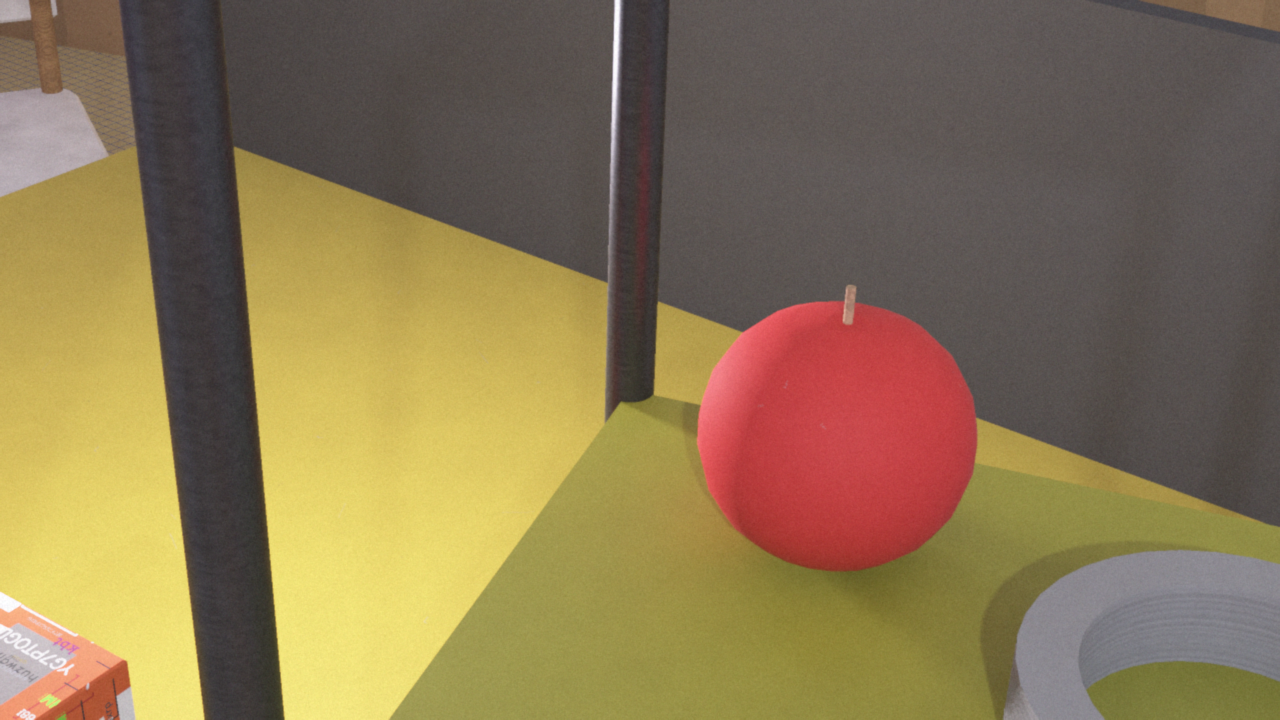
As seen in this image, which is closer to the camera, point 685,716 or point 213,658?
point 213,658

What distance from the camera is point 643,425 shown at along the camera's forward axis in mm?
536

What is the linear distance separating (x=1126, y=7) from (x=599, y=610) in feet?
2.08

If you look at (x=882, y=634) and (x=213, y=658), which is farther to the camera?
(x=882, y=634)

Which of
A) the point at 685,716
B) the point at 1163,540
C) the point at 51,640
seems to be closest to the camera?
the point at 685,716

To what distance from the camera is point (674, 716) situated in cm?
42.2

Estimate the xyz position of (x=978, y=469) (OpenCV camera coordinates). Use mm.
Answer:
(100, 32, 521)

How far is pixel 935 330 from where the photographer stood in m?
1.12

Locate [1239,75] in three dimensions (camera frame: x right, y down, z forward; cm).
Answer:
(31.9, -15.1, 93.9)

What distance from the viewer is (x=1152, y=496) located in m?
1.05

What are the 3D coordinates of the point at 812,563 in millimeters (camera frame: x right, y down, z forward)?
(44, 52, 455)

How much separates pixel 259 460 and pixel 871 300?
33.61 inches

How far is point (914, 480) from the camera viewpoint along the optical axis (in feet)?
1.44

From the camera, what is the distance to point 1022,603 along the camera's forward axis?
46.5 cm

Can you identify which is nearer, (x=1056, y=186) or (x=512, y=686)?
(x=512, y=686)

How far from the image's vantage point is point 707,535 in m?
0.49

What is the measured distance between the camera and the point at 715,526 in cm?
49.1

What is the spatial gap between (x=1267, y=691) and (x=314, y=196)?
1057 millimetres

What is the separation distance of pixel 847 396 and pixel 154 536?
0.65 m

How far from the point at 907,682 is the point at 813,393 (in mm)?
75

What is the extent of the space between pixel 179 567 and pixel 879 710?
621 mm

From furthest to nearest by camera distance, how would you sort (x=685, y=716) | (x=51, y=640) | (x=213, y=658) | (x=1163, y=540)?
1. (x=51, y=640)
2. (x=1163, y=540)
3. (x=685, y=716)
4. (x=213, y=658)

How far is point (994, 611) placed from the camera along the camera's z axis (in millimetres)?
461
